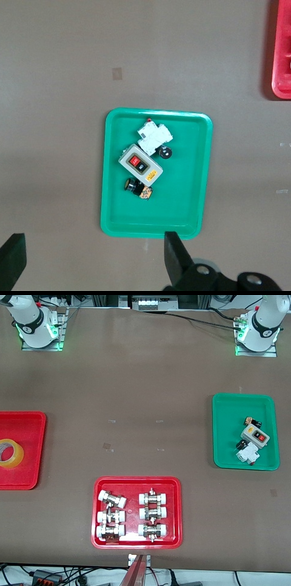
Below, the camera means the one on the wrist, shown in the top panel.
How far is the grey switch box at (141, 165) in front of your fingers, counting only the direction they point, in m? 0.396
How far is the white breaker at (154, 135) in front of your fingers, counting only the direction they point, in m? 0.408
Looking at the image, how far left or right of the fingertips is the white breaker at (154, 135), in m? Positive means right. 0.114
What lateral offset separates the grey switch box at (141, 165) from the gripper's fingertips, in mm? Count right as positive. 82
